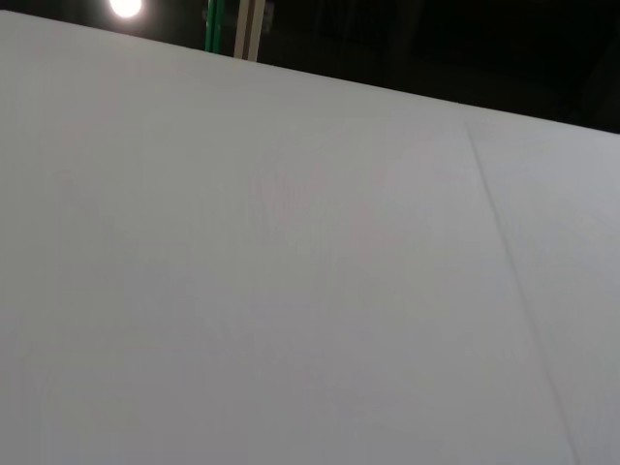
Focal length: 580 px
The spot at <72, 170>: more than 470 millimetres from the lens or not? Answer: yes
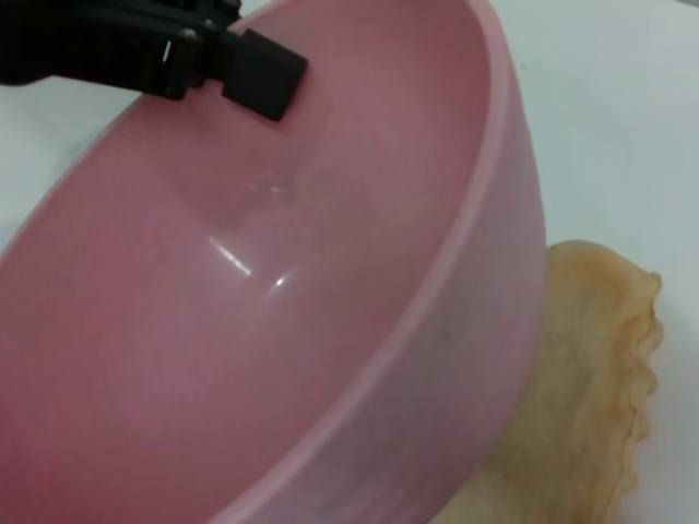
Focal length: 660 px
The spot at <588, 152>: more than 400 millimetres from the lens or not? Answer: no
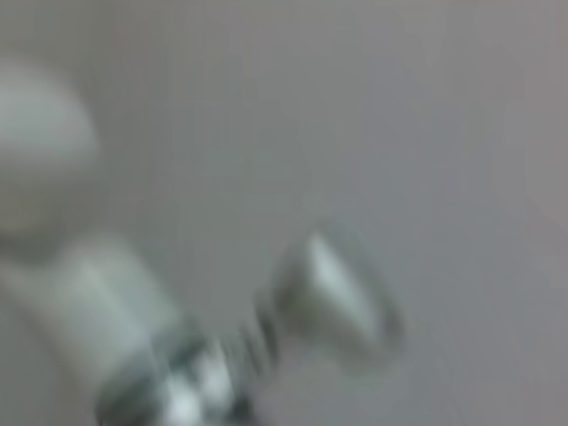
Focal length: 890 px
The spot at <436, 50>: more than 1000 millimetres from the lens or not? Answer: no
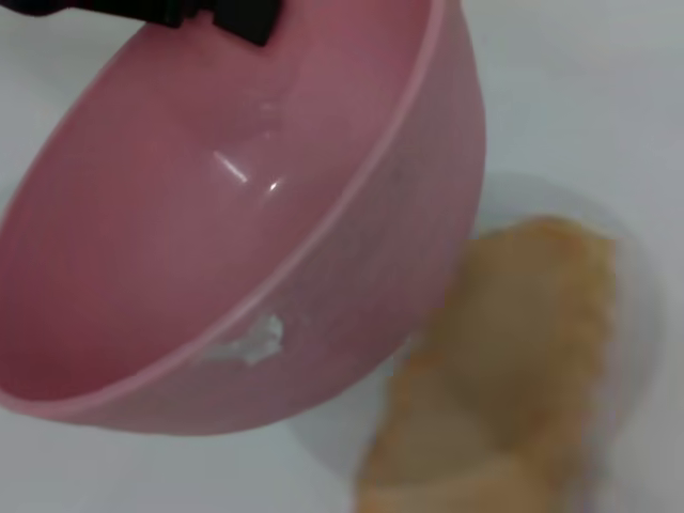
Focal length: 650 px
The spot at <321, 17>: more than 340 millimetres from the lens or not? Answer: no
